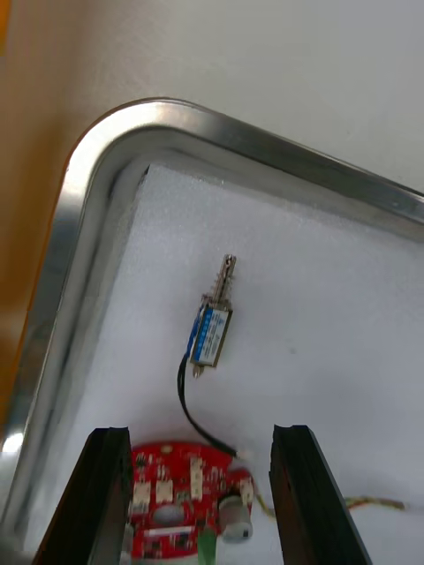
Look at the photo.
Give me the depth of the round red circuit board at (181, 503). (in centimeters) About 18.4 cm
how far away is the point at (95, 124) from the camera in this shot
(in centimeters) About 12.6 cm
How far into the scene is the point at (386, 143), counting from the camera? (in centimeters) About 16.8 cm
how far between the point at (318, 129) and the round red circuit board at (181, 503)
(in centimeters) About 20.4 cm
How far does the camera sit from the point at (318, 129)? (in centimeters) About 16.3 cm
Depth of the point at (168, 420) minus depth of the point at (53, 311)? (in centimeters) About 4.5 cm
Give me the range from the camera to the point at (231, 387). (in centimeters) About 18.5 cm
